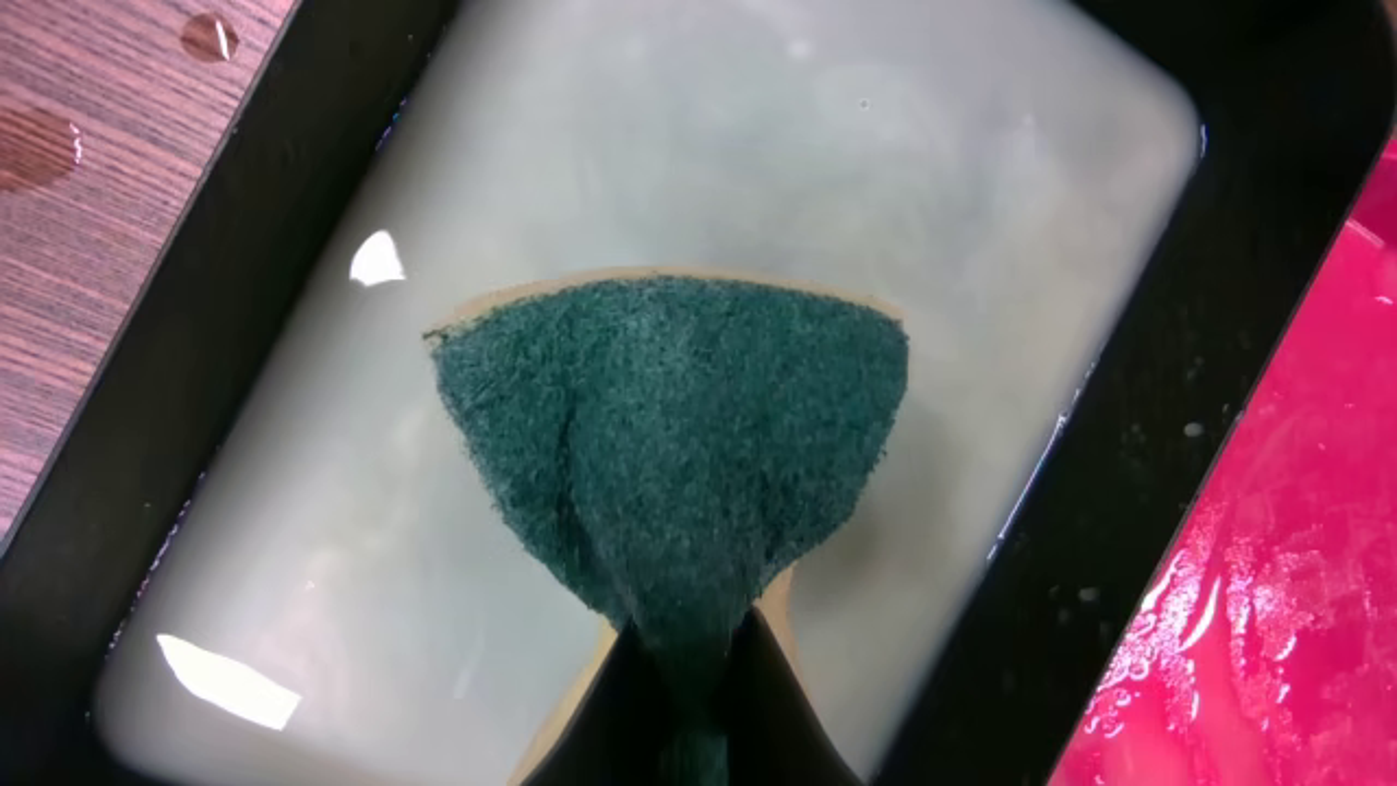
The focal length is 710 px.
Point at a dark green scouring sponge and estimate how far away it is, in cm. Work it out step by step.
Location: (671, 402)
Opposite edges: (553, 573), (907, 352)
Apparent size = sqrt((907 - 553)**2 + (573 - 352)**2) = 417 px
Actual size ~ 5.0 cm
Distance from the camera = focal length * actual size / apparent size = 710 * 5.0 / 417 = 8.5 cm
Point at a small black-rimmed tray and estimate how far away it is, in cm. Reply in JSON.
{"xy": [1278, 64], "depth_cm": 15.5}
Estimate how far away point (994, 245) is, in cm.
17.3
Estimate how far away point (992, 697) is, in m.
0.159
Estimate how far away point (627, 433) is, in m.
0.080
